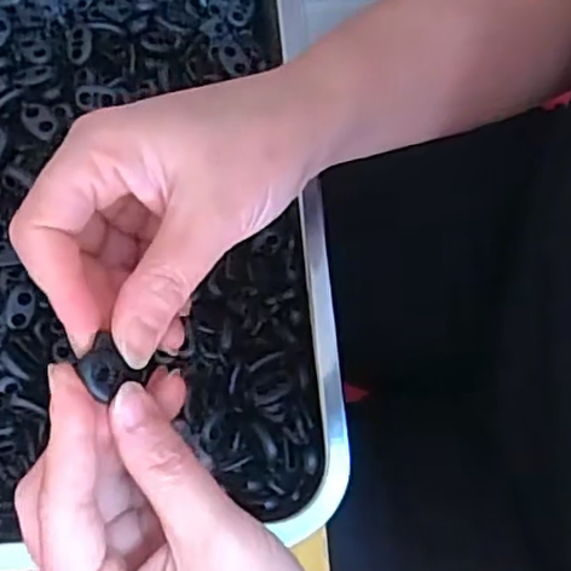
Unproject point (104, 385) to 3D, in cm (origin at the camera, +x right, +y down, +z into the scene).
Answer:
(-5.6, 3.1, 23.0)

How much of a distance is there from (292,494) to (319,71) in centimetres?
18.5

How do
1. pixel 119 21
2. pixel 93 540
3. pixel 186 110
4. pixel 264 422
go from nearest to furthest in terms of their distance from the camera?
pixel 93 540
pixel 186 110
pixel 264 422
pixel 119 21

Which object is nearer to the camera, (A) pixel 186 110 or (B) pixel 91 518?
(B) pixel 91 518

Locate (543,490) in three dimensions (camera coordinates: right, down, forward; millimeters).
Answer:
(113, 91, 346)

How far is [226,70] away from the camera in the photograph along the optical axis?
0.40m

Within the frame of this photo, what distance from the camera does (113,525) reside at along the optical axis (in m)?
0.25

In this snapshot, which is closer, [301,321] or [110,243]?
[110,243]

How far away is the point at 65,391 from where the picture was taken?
0.22 meters

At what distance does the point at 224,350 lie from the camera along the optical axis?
0.35 metres

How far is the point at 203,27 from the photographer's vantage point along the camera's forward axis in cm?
41.1

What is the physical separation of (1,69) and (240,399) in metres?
0.20

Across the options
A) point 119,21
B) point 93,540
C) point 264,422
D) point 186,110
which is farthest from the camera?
point 119,21

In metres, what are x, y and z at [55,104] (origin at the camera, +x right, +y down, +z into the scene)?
(-0.111, -0.087, 0.357)

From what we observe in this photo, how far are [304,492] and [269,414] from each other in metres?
0.04

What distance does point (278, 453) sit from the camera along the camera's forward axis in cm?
34.9

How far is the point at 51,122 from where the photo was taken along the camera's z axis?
13.79 inches

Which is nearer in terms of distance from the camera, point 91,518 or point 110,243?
point 91,518

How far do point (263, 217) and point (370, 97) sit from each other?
6.5 cm

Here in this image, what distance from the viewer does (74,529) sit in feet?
0.70

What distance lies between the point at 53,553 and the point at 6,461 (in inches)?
5.48

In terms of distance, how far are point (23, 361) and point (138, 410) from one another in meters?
0.13

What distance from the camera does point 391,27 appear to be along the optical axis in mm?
307
